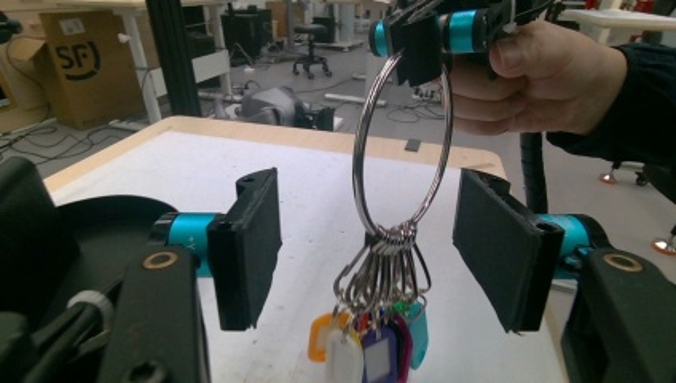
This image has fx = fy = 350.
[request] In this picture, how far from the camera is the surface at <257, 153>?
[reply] Somewhere near 48 centimeters.
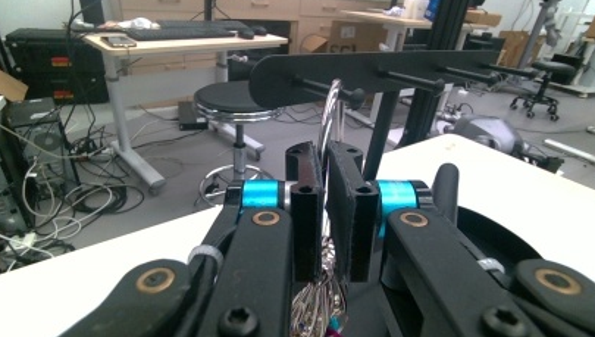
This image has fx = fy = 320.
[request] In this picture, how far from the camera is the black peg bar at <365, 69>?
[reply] Somewhere near 18 centimeters.
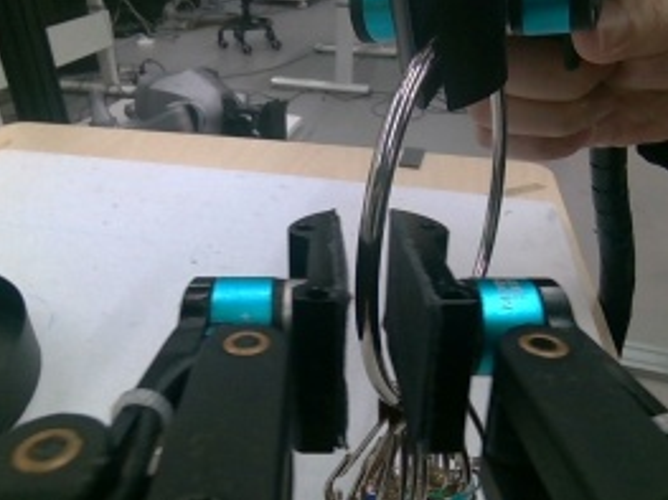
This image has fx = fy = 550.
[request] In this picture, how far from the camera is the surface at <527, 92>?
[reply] Somewhere near 19 centimeters.
